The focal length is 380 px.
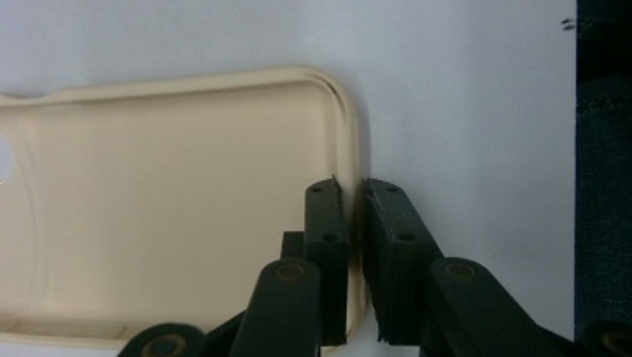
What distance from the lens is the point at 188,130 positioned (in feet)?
0.391

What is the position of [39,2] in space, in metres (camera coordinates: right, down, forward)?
(-0.090, -0.058, 0.125)

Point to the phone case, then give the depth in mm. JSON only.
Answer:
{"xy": [158, 212], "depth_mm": 125}

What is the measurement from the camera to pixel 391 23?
0.339ft

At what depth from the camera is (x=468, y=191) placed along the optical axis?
104 millimetres

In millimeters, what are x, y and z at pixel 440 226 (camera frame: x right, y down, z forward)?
(35, 14, 106)

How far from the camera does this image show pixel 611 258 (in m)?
0.141

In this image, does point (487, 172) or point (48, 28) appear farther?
point (48, 28)

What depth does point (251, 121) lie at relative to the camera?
114 mm

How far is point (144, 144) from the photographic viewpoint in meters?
0.123

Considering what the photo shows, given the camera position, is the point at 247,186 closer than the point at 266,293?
No

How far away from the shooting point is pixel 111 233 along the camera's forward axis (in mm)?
129

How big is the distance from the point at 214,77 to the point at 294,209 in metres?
0.046

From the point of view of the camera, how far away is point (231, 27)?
11.3 cm

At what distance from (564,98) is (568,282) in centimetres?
4.9

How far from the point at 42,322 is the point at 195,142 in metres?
0.093

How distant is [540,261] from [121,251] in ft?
0.427

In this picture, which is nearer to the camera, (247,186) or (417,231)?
(417,231)
